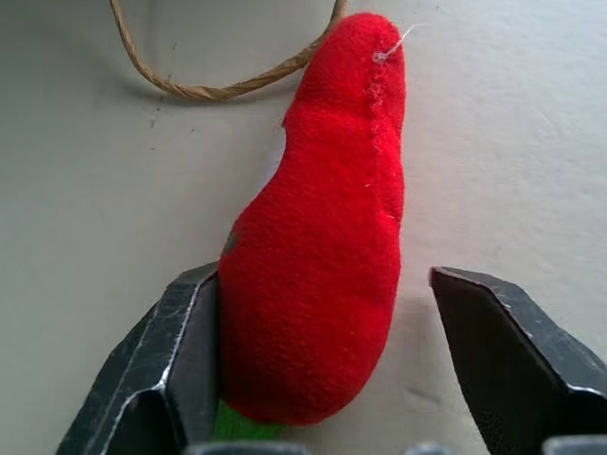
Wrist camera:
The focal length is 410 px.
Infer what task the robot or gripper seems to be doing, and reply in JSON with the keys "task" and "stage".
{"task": "picking up a soft red fabric toy from a pale surface", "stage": "the open jaws are positioned around or near the toy"}
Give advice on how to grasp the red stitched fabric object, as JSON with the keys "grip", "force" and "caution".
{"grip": "close the jaws on both sides of its wider part", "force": "gentle to moderate, since it looks soft", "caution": "avoid snagging the loose thread at its narrow end"}
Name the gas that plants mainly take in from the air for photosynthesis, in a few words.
Carbon dioxide.
please estimate depth for the red chili toy seen at x=320, y=242
8.0 centimetres
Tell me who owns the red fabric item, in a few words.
Can't tell from the photo.
What's the camera's distance to point x=506, y=424?
7.1 centimetres
